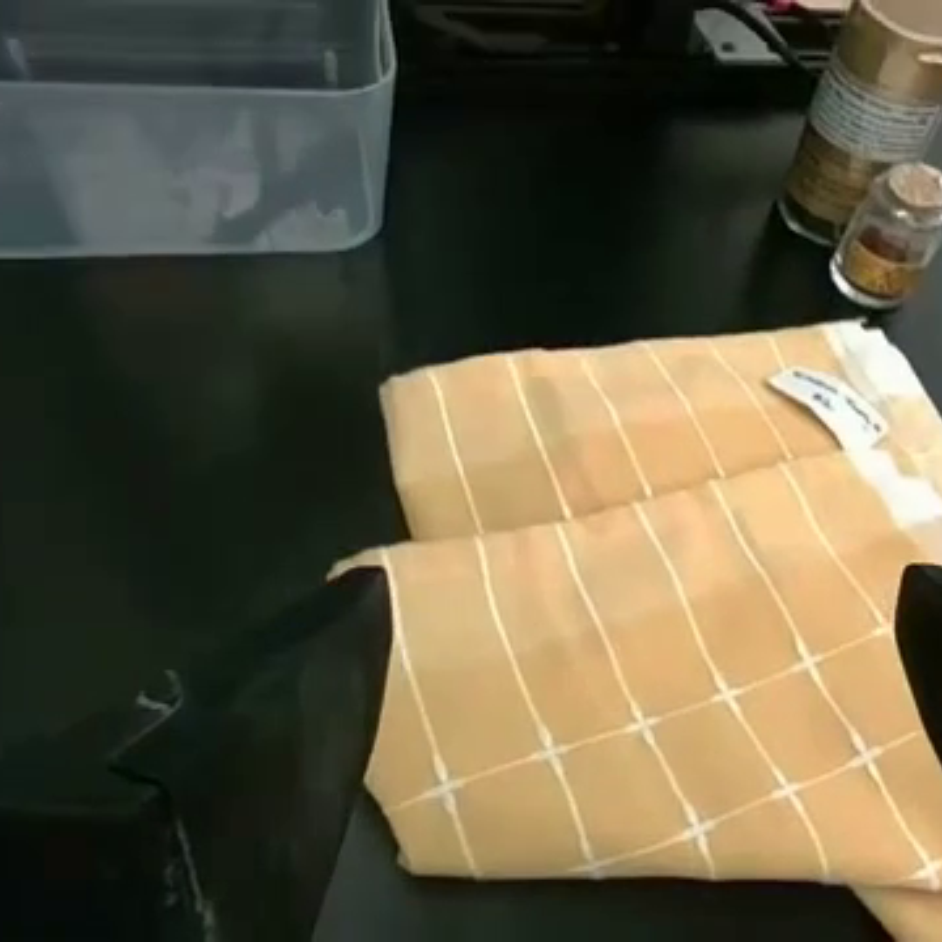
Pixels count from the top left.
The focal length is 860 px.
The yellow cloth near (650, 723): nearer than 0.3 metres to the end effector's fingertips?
Yes

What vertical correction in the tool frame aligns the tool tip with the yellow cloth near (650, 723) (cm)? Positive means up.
-10.5

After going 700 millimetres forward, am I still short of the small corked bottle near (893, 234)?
No

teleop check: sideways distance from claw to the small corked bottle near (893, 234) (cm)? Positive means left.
-13.0

